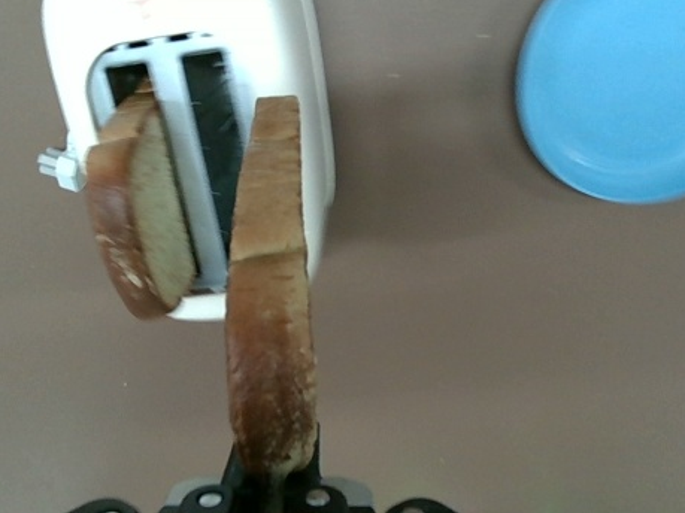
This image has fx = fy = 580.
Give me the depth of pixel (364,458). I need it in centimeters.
62.4 centimeters
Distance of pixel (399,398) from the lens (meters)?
0.588 meters
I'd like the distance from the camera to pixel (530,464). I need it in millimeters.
622 millimeters
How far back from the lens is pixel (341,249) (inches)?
20.3 inches
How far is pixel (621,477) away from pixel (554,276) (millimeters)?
259 millimeters
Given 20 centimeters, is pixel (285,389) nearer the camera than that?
yes
